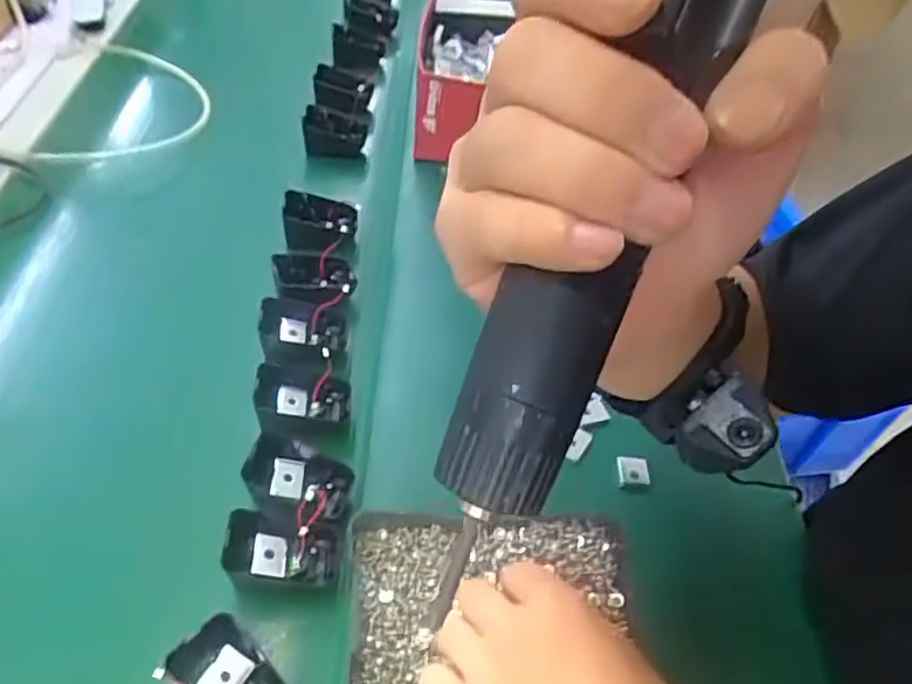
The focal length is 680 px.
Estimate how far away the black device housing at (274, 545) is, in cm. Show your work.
Opposite edges: (222, 544), (340, 567)
True span ≈ 7.5 cm
Apparent span = sqrt((340 - 222)^2 + (567 - 544)^2) = 120 px
Depth = focal length * true span / apparent span = 680 * 7.5 / 120 = 42.5 cm
